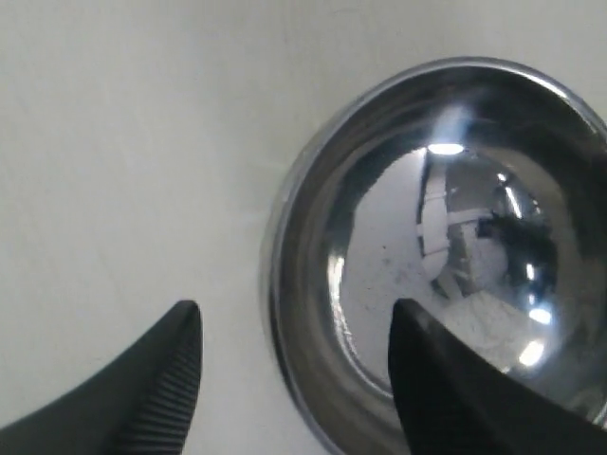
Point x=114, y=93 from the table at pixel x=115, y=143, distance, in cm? 1.9 cm
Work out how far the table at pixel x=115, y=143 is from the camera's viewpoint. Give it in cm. 17.3 cm
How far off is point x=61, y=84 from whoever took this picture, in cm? 16.8 cm
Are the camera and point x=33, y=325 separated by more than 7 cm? yep
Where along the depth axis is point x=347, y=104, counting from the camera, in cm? 20.3 cm
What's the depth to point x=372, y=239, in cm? 19.9 cm
